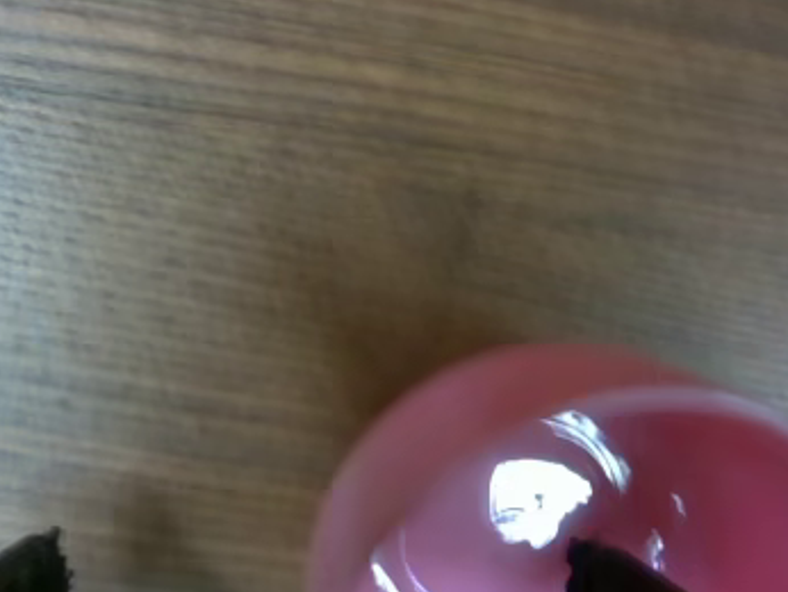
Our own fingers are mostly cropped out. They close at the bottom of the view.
the pink scoop L/R of the fingertips: right
forward gap from the jaw tips along the tool axis to the pink scoop: 2.3 cm
